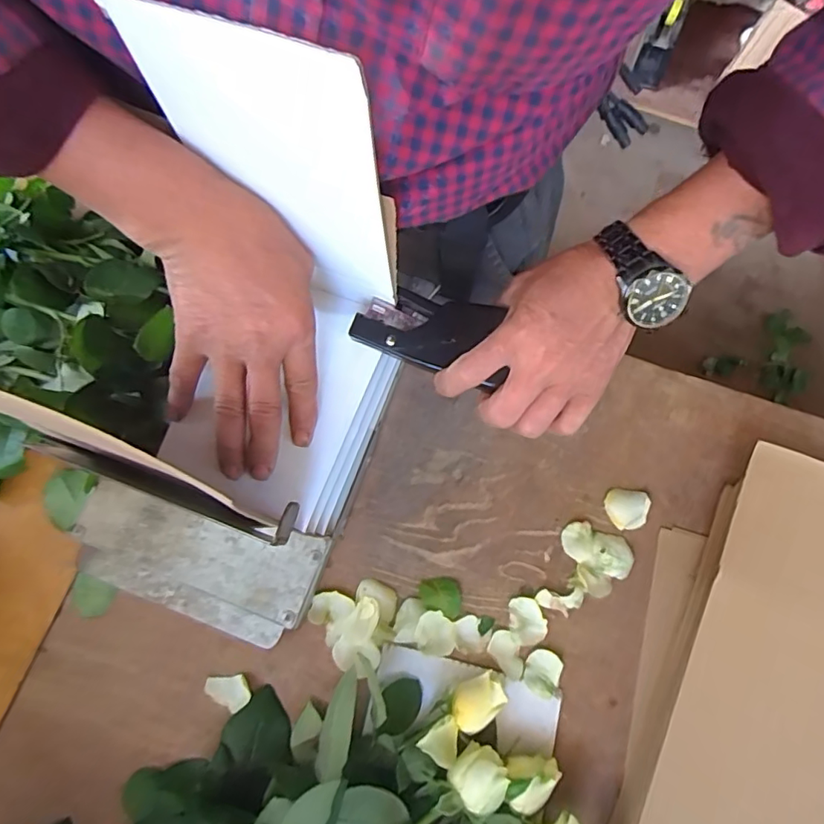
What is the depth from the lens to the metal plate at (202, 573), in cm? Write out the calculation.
Opposite edges: (74, 528), (314, 593)
Physical size across the line of sight ≈ 21.8 cm
Size in the image = √((314 - 74)² + (593 - 528)²) = 249 px
Focal length ≈ 530 px
Depth = focal length × physical size / size in the image = 530 × 21.8 / 249 = 46.4 cm
